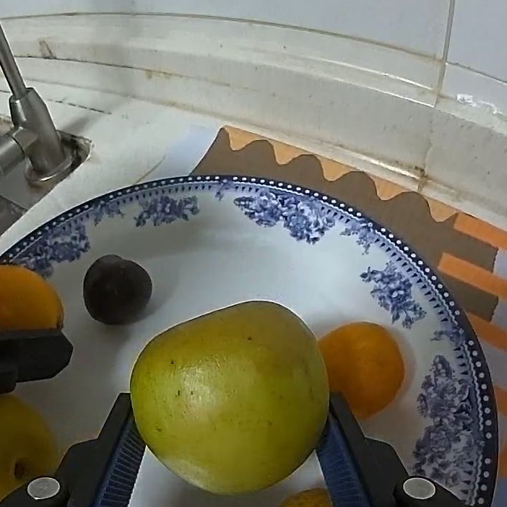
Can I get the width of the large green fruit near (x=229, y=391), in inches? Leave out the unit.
1.8

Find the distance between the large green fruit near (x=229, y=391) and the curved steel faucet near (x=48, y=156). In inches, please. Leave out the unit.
9.4

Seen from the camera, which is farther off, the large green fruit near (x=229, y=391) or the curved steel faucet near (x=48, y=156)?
curved steel faucet

